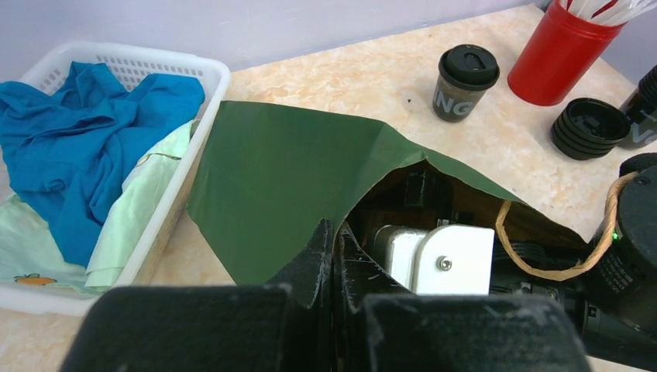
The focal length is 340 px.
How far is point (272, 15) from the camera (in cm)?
56.8
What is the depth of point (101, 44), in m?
0.48
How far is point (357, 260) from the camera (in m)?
0.10
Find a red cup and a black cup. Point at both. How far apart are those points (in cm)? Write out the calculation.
Red cup: pixel (569, 42), depth ≈ 50.1 cm
Black cup: pixel (469, 69), depth ≈ 47.5 cm
Difference in the image plane ≈ 17.1 cm
Depth difference = 50.1 - 47.5 = 2.6 cm
Distance = sqrt(difference in the image plane^2 + depth difference^2) = sqrt(17.1^2 + 2.6^2) = 17.3 cm
